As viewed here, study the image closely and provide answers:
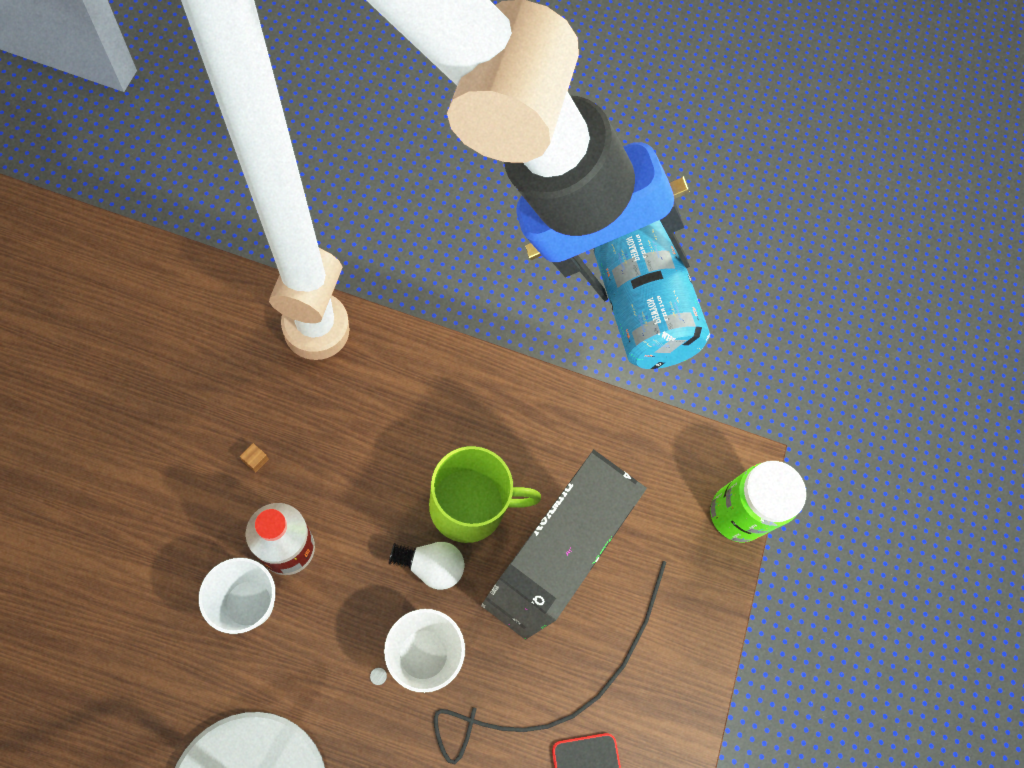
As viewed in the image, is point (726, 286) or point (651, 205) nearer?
point (651, 205)

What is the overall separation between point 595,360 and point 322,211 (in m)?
0.67

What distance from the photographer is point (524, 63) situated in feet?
1.61

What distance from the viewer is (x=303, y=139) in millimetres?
1996

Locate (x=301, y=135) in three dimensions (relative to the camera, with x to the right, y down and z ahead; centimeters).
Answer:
(-46.6, -55.0, 199.9)

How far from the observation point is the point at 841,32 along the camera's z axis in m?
2.27

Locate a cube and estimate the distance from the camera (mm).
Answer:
(254,457), 1042 mm

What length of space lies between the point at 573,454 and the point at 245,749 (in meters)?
0.49

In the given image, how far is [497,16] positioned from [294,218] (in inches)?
15.66

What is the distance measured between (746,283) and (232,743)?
1.46 meters

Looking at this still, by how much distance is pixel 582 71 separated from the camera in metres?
2.14

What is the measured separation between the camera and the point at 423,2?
480 mm

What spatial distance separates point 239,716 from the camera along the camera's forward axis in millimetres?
952

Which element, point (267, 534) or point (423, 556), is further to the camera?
point (423, 556)

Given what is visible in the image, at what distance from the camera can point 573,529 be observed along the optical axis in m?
0.85

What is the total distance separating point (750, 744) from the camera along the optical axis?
5.445 feet

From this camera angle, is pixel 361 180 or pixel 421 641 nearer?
pixel 421 641

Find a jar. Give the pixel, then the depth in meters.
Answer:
(758, 501), 0.979 meters

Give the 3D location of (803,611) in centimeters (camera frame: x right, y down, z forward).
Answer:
(56.7, 44.3, 175.6)
